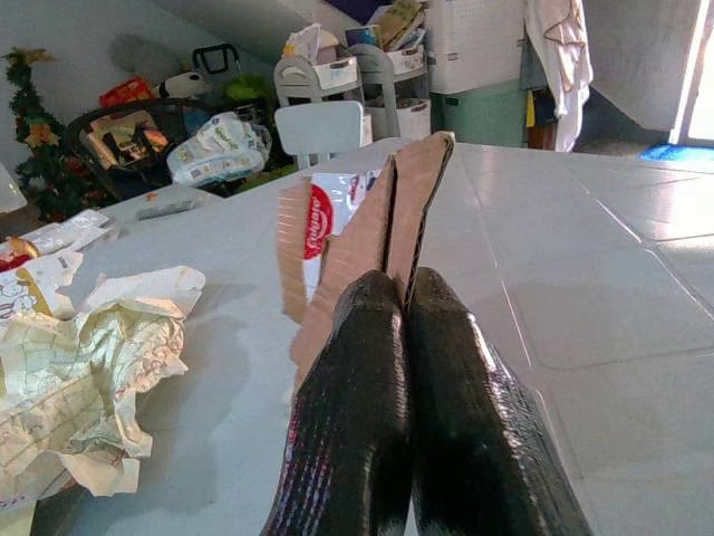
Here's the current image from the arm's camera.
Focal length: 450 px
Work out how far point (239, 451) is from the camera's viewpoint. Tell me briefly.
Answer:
Looks like 218 millimeters.
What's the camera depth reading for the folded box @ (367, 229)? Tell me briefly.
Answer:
It's roughly 132 millimeters from the lens.
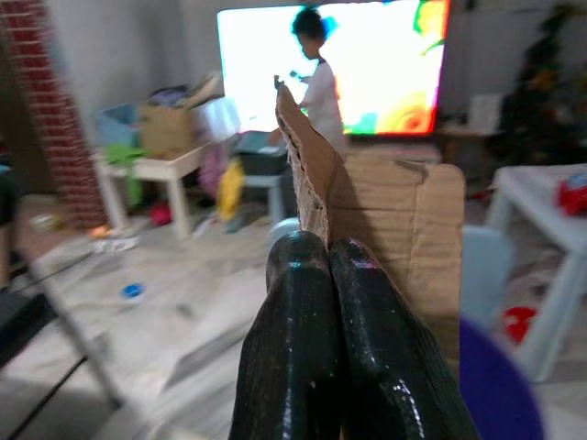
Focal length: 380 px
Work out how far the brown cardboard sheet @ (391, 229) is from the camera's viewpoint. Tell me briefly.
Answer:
Looks like 144 millimeters.
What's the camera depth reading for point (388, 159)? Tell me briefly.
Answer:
It's roughly 152 millimeters from the lens.
